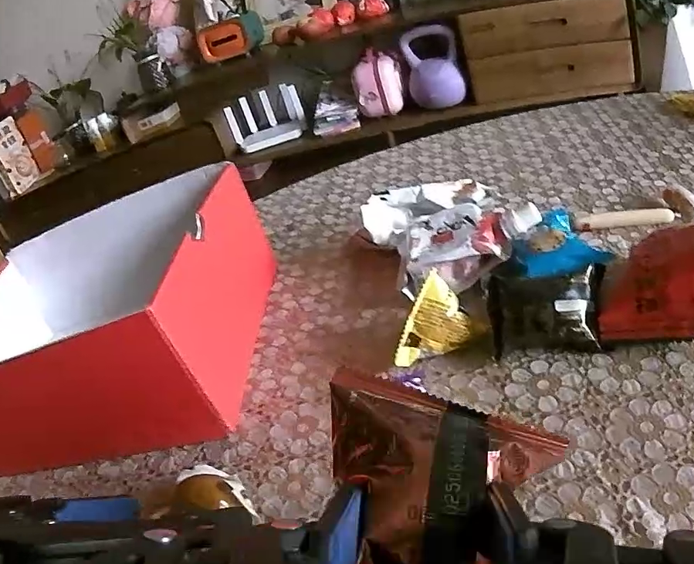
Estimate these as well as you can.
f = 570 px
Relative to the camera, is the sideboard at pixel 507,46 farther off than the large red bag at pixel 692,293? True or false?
true
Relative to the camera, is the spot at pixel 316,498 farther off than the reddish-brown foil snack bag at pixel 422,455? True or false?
true
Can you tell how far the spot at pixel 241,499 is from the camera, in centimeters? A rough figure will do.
Around 30 centimeters.
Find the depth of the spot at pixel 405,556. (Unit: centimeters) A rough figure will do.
Around 12 centimeters.
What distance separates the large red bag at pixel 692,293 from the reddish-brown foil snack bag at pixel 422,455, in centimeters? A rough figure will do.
My estimate is 23 centimeters.
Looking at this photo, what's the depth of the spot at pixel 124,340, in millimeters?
314 millimeters, roughly.
